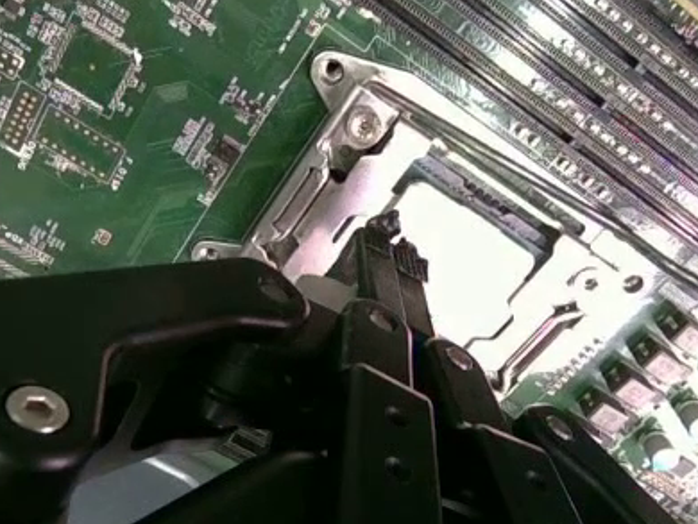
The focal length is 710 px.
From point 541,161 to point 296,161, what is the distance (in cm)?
5.8

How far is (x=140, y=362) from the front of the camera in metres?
0.091

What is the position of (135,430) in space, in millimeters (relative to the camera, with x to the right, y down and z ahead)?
(-30, 24, 98)

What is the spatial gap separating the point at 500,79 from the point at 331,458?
0.334ft

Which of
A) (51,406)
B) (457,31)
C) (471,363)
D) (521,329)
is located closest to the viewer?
(51,406)

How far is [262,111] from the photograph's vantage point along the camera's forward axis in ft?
0.546

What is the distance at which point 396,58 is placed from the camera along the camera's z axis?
16.2cm

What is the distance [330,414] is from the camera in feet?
0.322

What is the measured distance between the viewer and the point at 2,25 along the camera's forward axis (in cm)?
15.8

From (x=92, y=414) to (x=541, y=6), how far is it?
0.413ft

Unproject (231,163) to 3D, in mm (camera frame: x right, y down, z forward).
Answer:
(-28, -23, 171)

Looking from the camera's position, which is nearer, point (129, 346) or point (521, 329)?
point (129, 346)

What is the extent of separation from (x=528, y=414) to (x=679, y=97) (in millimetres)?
85

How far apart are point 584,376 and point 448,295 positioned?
0.168 feet

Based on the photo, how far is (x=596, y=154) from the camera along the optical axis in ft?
0.553

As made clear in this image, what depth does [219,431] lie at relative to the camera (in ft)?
0.351

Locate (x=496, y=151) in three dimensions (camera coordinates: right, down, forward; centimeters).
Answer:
(3.5, -2.6, 17.0)

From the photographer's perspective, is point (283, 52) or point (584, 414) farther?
point (584, 414)

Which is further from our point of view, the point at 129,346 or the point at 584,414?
the point at 584,414

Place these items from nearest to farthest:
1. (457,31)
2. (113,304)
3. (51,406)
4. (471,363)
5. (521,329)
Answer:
(51,406) → (113,304) → (471,363) → (457,31) → (521,329)

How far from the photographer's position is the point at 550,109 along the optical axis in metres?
0.162

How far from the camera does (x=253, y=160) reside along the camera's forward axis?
0.172 meters

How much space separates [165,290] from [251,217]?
79mm
